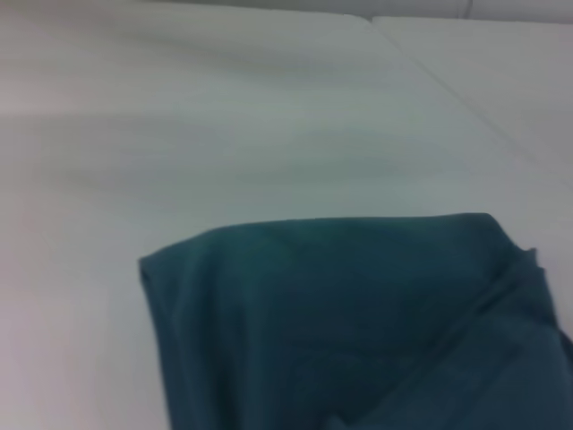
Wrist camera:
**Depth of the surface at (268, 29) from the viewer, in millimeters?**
I'd say 682 mm.

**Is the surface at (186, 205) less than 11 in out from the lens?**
no

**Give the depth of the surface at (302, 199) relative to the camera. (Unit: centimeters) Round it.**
Maybe 40 cm.

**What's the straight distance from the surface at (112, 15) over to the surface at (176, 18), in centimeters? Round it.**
~7 cm

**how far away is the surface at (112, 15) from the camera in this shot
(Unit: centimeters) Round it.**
Roughly 63 cm from the viewpoint.

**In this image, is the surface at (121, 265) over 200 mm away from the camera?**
yes

